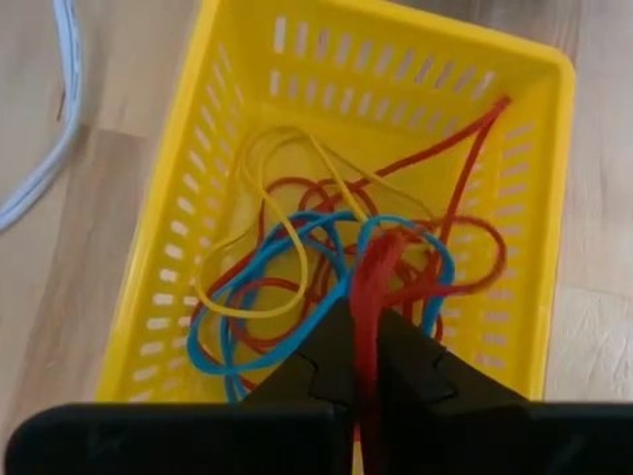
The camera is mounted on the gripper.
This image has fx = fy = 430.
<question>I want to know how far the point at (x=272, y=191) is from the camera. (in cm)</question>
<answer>The depth of the point at (x=272, y=191) is 17.0 cm.</answer>
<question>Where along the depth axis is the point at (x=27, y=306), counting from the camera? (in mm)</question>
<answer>Seen from the camera, the point at (x=27, y=306) lies at a depth of 157 mm.</answer>
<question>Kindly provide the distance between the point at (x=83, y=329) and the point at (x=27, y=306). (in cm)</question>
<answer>Between the point at (x=83, y=329) and the point at (x=27, y=306), the distance is 2.2 cm.</answer>
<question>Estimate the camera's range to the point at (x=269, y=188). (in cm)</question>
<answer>From the lens, the point at (x=269, y=188) is about 17.0 cm away.</answer>
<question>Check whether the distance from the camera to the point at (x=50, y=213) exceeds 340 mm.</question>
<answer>No.</answer>
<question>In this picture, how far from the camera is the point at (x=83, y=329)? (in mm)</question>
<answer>The point at (x=83, y=329) lies at roughly 158 mm from the camera.</answer>
